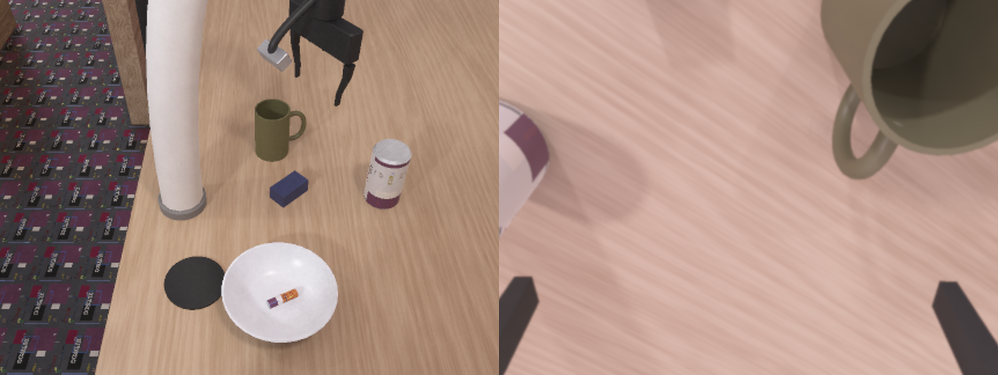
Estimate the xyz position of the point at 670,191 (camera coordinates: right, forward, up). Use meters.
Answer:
(-0.052, 0.321, -0.002)

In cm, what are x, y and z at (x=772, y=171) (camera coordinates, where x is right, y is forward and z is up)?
(1.5, 31.4, 1.0)

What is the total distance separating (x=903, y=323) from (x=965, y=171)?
5.49 inches

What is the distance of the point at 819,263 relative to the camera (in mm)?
354

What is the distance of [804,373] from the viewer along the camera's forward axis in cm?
41.7

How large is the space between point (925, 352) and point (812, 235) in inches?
6.23

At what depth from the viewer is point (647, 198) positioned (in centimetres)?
32.4

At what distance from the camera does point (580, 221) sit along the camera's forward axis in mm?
333

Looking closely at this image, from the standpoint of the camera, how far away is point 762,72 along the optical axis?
0.280 m

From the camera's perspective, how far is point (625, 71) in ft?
0.912

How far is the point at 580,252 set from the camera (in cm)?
34.7

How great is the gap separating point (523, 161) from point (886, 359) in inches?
12.67

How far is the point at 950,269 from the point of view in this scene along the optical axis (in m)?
0.359

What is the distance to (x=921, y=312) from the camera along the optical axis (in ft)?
1.251

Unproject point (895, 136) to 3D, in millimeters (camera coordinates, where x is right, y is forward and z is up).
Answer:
(56, 185, 19)
